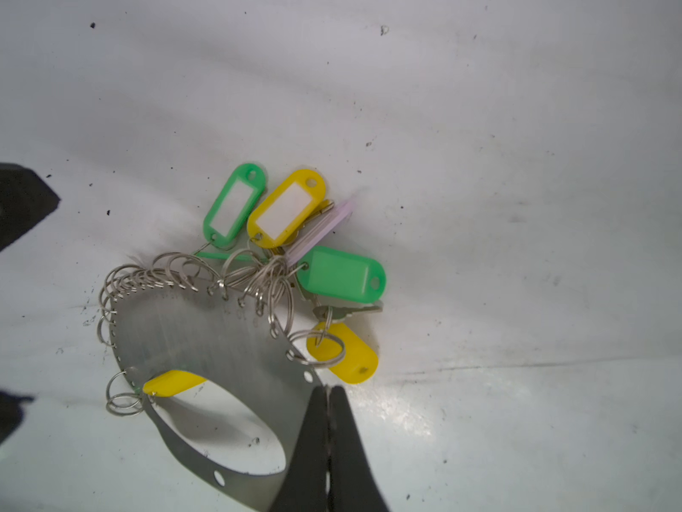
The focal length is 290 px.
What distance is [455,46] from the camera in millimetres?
137

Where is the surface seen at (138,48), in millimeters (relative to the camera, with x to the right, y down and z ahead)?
(-126, -121, 166)

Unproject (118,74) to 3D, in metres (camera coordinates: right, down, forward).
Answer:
(-0.142, -0.109, 0.170)

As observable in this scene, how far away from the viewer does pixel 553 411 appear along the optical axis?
14.9 cm

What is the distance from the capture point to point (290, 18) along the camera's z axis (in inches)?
5.84

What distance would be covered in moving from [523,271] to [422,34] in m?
0.119

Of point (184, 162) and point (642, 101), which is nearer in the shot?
point (642, 101)

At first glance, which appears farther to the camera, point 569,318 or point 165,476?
point 165,476

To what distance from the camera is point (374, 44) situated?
0.143 metres

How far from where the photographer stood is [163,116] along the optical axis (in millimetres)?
167

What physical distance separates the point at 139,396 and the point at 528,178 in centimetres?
24.3

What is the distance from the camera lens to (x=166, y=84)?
0.165 m

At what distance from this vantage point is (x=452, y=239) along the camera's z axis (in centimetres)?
14.7

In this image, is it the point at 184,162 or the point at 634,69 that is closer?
the point at 634,69

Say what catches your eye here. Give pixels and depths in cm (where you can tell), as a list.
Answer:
- counter [547, 177]: 13.7 cm
- keys [281, 213]: 14.9 cm
- tilted keyring [203, 336]

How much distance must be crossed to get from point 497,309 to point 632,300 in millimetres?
55

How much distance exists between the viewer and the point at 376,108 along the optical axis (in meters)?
0.146

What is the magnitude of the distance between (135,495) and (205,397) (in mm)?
99
